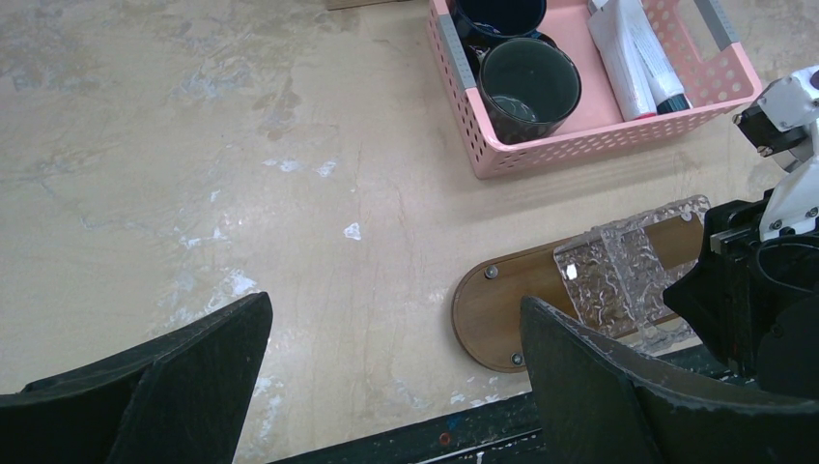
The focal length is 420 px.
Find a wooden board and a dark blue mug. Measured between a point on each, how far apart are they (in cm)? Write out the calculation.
Wooden board: pixel (487, 297), depth ≈ 37.1 cm
Dark blue mug: pixel (490, 21), depth ≈ 38.0 cm
Gap across the image ≈ 25.1 cm
Depth gap = 38.0 − 37.1 = 0.9 cm
Distance = √(gap across the image² + depth gap²) = √(25.1² + 0.9²) = 25.1 cm
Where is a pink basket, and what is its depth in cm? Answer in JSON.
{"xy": [720, 81], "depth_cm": 43.1}
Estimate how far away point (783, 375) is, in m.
0.197
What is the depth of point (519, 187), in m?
0.434
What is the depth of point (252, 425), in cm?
34.3
